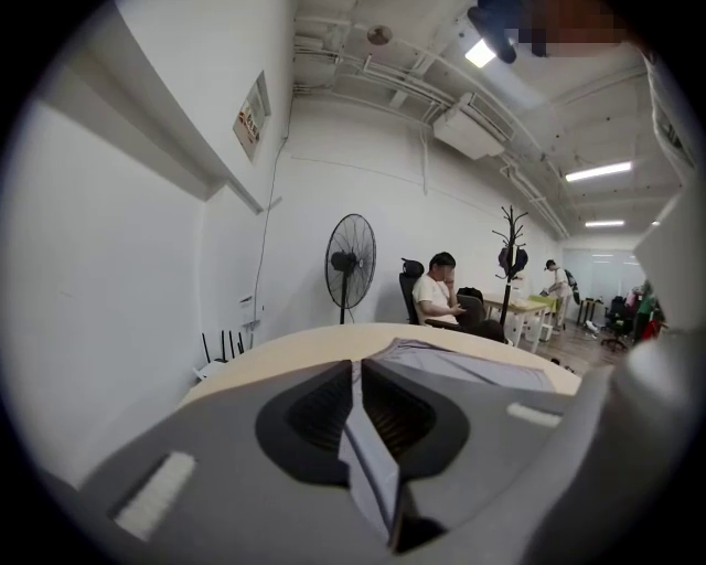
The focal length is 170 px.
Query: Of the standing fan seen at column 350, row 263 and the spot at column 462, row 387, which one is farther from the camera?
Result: The standing fan seen at column 350, row 263 is further.
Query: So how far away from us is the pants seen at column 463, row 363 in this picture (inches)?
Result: That's 15.8 inches.
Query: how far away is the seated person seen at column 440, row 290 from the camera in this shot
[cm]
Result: About 135.2 centimetres from the camera.
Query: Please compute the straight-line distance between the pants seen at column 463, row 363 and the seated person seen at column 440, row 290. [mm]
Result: Approximately 1051 millimetres.
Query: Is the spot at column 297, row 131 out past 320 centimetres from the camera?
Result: no
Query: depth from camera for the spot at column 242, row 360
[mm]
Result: Estimated at 354 millimetres.
